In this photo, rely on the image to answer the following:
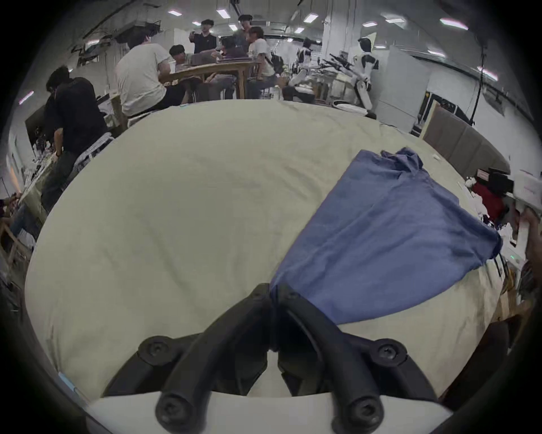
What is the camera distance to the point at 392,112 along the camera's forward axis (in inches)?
79.58

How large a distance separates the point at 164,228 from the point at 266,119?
46.0 centimetres

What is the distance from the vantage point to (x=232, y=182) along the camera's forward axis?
0.808 ft

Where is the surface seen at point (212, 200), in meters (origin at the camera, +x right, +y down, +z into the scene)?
(-0.083, -0.025, 0.219)

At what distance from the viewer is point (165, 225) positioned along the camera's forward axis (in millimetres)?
186

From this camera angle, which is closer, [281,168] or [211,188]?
[211,188]

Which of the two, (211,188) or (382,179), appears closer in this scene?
(211,188)

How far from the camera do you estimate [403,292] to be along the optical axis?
0.457 feet

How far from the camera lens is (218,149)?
0.32 metres

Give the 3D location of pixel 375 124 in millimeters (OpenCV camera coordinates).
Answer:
(574, -511, 664)

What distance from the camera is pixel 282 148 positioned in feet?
1.08

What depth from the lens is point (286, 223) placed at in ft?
0.65

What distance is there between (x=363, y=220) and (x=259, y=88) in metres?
2.00

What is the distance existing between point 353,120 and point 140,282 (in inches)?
35.25

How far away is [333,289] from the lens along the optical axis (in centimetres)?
14.8

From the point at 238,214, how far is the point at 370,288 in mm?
185

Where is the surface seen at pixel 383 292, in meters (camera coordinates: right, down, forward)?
(0.129, 0.087, 0.143)

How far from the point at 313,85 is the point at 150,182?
15.382ft

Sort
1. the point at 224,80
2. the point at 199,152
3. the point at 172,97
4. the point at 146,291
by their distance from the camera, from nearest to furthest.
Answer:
the point at 146,291 < the point at 199,152 < the point at 172,97 < the point at 224,80

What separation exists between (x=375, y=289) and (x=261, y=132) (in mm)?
414

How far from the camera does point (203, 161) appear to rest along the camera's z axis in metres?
0.29

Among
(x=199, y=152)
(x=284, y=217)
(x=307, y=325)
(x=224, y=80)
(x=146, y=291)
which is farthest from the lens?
(x=224, y=80)

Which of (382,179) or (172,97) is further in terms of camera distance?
(172,97)
